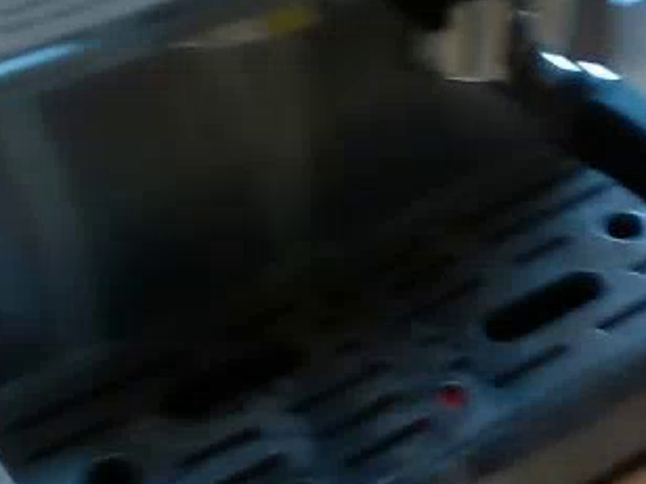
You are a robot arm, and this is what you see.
Input: what is distance between the machine at (x=164, y=154) and point (x=242, y=19)
Roughly is fine.
Output: Approximately 16 centimeters.
Input: Can you tell how far point (x=464, y=344) is from the camera? Roughly is fine.
Output: Approximately 45 centimeters.
Input: Estimate the camera's range to the machine at (x=164, y=154). Roughly is fine.
Output: Approximately 43 centimeters.
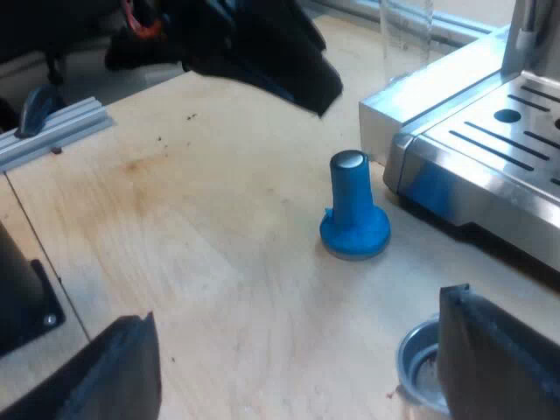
Input: what is distance between the aluminium rail at (x=52, y=130) and the tamper at (x=353, y=214)
Roughly is fine.
Output: Approximately 35 centimeters.
Input: Can you tell how far the tamper at (x=353, y=214) is from the camera? Roughly is fine.
Output: Approximately 36 centimeters.
Input: Estimate the camera's range to the machine at (x=490, y=149). Roughly is fine.
Output: Approximately 35 centimeters.
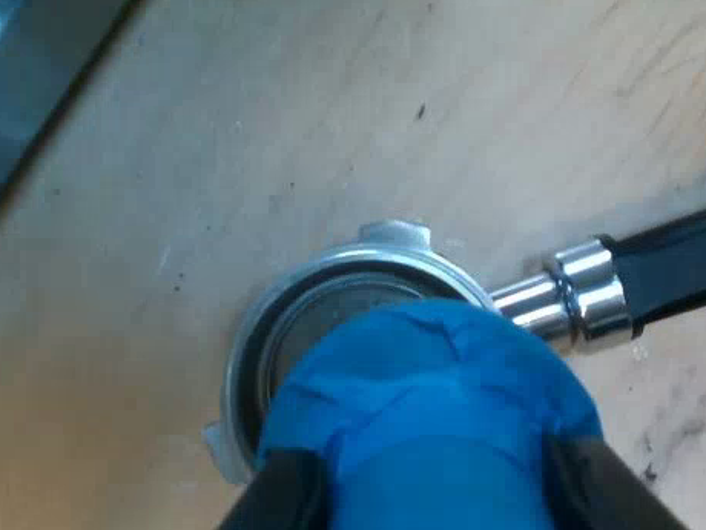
Input: what is distance between the holder at (x=579, y=292) and the blue tamper at (x=425, y=380)
Roughly is fine.
Output: Approximately 9 centimeters.
Input: Can you tell how far the blue tamper at (x=425, y=380) is from the camera? Roughly is fine.
Output: Approximately 12 centimeters.
Input: Estimate the camera's range to the holder at (x=579, y=292). Roughly is fine.
Output: Approximately 20 centimeters.
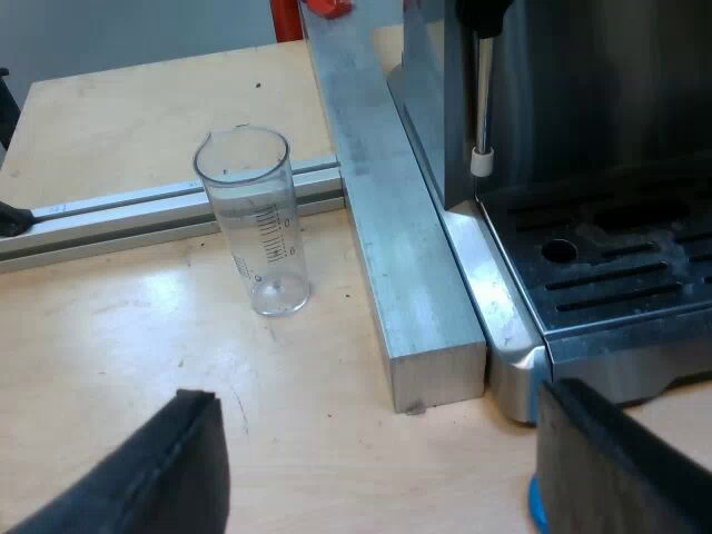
Input: what is distance between the rail at (x=134, y=211) and point (x=130, y=478)
Roughly is fine.
Output: Approximately 43 centimeters.
Input: Can you tell how far the rail at (x=134, y=211) is from the camera? Roughly is fine.
Output: Approximately 49 centimeters.
Input: Estimate the camera's range to point (x=394, y=324). Roughly is fine.
Output: Approximately 36 centimeters.
